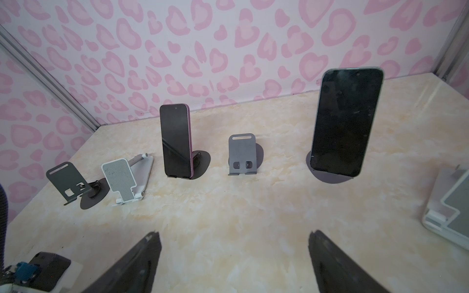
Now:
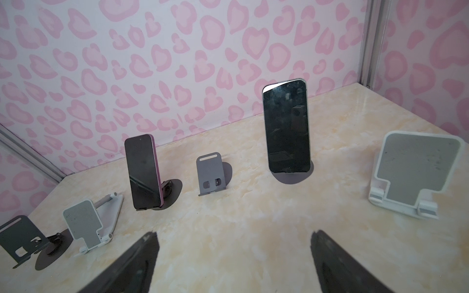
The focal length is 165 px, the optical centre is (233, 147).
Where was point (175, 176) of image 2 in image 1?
[203, 148]
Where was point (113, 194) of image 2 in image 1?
[145, 155]
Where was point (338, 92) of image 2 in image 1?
[403, 81]
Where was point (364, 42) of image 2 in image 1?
[463, 18]
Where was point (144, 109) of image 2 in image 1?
[177, 71]
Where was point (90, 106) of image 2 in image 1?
[123, 60]
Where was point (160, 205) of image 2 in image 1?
[189, 176]
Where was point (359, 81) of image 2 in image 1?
[434, 71]
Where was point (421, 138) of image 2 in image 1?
out of view
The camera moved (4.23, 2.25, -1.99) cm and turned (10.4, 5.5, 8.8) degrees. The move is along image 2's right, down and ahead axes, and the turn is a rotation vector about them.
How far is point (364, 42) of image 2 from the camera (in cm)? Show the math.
Match in image 1: (463, 18)
Lens distortion: small, but non-square pixels can throw off triangulation
Depth by eye ≈ 45.2 cm
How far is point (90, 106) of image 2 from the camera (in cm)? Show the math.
Match in image 1: (123, 60)
Lens distortion: small, but non-square pixels can throw off triangulation
Depth by eye ≈ 54.1 cm
